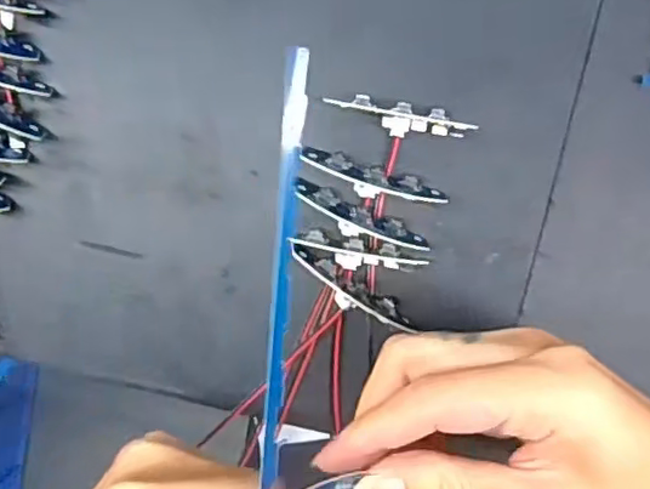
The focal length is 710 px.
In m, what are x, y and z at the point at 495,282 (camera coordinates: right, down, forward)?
(0.075, 0.017, 0.313)

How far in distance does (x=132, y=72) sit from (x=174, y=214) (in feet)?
0.215

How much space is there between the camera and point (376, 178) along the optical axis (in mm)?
297

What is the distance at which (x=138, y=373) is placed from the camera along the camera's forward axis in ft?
1.076

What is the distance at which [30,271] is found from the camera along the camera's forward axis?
32.4cm

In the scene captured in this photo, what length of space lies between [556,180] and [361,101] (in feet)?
0.299

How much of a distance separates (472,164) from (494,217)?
25 mm

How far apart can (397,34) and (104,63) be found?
0.425ft

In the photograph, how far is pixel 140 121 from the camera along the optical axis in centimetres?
31.5

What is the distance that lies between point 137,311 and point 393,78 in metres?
0.156

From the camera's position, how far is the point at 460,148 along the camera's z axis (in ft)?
1.010

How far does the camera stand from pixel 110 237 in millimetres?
320

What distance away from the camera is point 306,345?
1.042ft

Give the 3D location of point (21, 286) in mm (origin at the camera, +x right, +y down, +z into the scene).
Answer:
(-140, 20, 325)

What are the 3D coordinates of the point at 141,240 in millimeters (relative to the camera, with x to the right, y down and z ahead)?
(-83, -2, 320)

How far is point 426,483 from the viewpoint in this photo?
0.222 meters

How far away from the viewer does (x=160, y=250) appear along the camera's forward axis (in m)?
0.321

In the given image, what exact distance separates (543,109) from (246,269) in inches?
5.78
